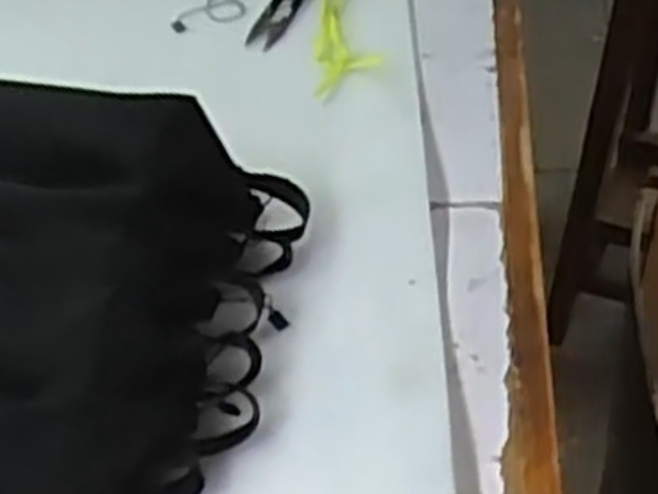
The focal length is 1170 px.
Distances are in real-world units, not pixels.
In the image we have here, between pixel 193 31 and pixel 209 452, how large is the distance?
35.6cm

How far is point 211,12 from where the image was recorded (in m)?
0.820

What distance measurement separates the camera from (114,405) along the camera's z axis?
0.500 m

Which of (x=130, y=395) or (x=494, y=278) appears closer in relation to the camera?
(x=130, y=395)

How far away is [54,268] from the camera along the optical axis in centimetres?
50.4

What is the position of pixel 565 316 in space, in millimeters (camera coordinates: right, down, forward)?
(327, 96, 1613)

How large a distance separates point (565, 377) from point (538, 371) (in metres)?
1.078

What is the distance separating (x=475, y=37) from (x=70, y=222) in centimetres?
35.4

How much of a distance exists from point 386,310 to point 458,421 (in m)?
0.079

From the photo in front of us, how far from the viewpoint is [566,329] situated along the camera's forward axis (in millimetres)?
1622

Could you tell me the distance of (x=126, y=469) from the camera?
49.5 cm

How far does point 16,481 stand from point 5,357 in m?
0.055

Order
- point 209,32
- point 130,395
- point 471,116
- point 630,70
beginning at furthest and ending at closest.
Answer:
1. point 630,70
2. point 209,32
3. point 471,116
4. point 130,395

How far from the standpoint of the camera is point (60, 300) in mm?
496

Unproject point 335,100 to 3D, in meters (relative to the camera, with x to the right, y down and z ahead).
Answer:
(0.004, -0.090, 0.736)

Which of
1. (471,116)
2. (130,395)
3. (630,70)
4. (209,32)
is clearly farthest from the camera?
(630,70)

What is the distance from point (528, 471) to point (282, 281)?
0.536 ft

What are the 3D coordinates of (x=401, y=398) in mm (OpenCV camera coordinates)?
(35, 72, 555)

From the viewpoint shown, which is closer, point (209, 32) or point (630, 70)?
point (209, 32)

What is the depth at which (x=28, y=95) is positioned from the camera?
24.50 inches

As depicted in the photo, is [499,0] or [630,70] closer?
[499,0]

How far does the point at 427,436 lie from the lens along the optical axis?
530mm

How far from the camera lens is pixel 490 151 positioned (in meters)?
0.686
